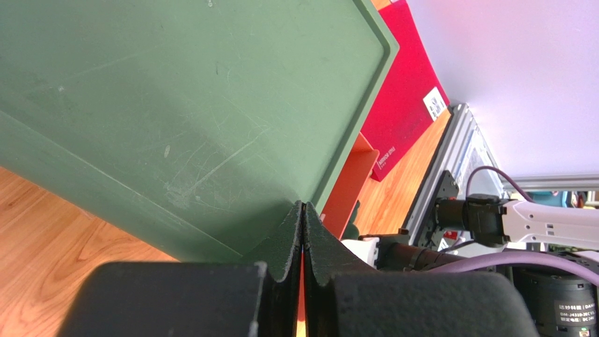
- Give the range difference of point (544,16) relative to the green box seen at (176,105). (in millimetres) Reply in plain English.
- Roughly 425 mm farther from the camera.
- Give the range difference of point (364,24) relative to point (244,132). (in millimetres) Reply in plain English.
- Roughly 54 mm farther from the camera.
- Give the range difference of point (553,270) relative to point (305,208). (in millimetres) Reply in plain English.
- Roughly 113 mm farther from the camera.
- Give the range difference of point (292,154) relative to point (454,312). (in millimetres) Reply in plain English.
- Roughly 118 mm farther from the camera.
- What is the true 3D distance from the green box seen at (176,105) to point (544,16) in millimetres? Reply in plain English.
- I'd say 691 mm.
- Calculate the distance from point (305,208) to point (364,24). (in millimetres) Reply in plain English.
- About 124 mm, straight-line.
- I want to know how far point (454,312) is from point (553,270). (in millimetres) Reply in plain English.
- ~304 mm
